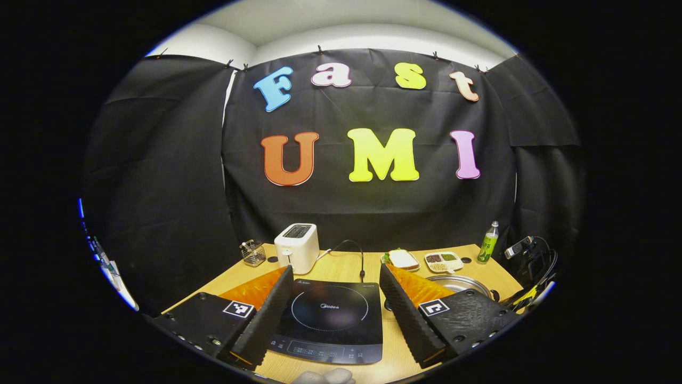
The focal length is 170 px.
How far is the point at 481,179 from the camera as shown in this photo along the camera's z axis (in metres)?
0.682

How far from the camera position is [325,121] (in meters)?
0.748

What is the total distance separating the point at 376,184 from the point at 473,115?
74.2 cm

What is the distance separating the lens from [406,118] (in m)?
0.715

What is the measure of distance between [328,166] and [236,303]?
741mm

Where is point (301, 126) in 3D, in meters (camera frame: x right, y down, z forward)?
(-0.184, -0.374, 0.758)

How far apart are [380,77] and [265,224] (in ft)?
3.559

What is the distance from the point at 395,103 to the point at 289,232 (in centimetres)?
83.3

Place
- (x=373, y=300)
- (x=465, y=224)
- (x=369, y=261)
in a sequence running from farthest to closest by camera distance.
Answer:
(x=465, y=224) > (x=369, y=261) > (x=373, y=300)

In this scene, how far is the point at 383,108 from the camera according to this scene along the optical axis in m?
0.718

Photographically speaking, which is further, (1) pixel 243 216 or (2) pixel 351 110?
(1) pixel 243 216

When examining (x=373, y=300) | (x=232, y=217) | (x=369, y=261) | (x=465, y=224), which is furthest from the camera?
(x=232, y=217)

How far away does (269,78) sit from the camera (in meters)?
0.716

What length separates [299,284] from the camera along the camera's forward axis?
43.6 centimetres

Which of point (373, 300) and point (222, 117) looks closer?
point (373, 300)

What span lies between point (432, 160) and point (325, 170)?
20.43 inches

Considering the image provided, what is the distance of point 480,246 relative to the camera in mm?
677

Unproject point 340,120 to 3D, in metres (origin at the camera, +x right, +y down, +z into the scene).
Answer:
(0.003, -0.393, 0.743)

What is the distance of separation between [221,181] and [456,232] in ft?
4.236

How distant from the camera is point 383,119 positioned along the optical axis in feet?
2.383

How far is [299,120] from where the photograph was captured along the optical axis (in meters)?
0.754

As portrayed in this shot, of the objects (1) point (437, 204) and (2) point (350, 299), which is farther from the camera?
(1) point (437, 204)

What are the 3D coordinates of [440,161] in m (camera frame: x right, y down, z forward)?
(0.493, -0.177, 0.718)
